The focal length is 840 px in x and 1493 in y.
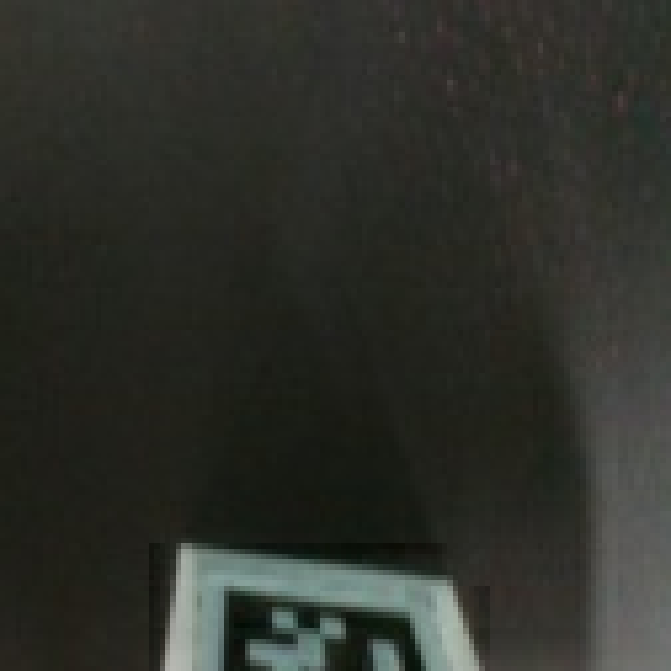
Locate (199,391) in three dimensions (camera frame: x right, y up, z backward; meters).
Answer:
(-0.015, -0.003, -0.091)

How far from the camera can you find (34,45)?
0.085m

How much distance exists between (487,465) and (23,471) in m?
0.051

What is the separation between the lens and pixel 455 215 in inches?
3.59

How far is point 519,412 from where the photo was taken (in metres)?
0.094

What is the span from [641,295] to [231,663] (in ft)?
0.161

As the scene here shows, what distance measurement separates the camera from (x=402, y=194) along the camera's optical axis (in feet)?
0.297

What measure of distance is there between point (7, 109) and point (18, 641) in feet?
0.110

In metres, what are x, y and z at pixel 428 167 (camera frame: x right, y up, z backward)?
(0.010, 0.010, -0.090)

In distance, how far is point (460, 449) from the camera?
9.4 cm

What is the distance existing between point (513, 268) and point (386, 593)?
0.078 ft

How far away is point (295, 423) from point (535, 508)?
0.027 m

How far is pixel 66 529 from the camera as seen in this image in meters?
0.091

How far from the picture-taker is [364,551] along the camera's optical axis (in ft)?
0.310

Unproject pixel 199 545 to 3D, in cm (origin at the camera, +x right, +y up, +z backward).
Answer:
(-1.5, -1.3, -9.2)

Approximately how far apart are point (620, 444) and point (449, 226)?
23 millimetres

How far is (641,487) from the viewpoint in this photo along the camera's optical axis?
9.7cm

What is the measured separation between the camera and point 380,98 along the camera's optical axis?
89 millimetres
